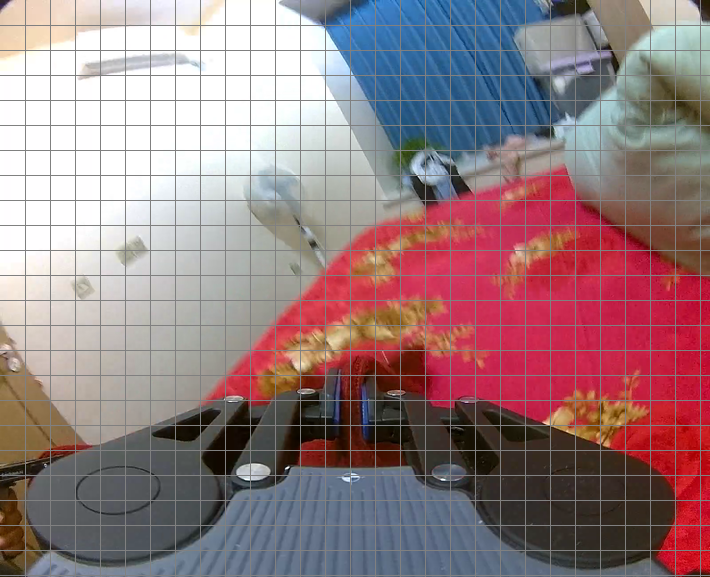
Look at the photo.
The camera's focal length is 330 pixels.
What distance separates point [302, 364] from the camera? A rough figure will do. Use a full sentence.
Relative to the camera, point [302, 364] sits at a depth of 0.8 m.
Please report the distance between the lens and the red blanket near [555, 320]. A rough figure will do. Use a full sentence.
The distance from the camera to the red blanket near [555, 320] is 0.5 m.
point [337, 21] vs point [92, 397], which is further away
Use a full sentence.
Between point [337, 21] and point [92, 397], the greater distance from the camera belongs to point [337, 21].
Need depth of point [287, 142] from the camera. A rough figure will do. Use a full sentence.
As far as I can tell, point [287, 142] is 2.3 m from the camera.
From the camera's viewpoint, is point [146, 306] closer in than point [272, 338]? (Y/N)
N.
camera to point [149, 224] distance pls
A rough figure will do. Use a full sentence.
Seen from the camera, point [149, 224] lies at a depth of 1.6 m.
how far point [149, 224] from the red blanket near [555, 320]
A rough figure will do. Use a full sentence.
The 3D distance between point [149, 224] and the red blanket near [555, 320] comes to 1.9 m.
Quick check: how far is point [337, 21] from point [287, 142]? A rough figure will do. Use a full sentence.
Point [337, 21] and point [287, 142] are 1.3 m apart.
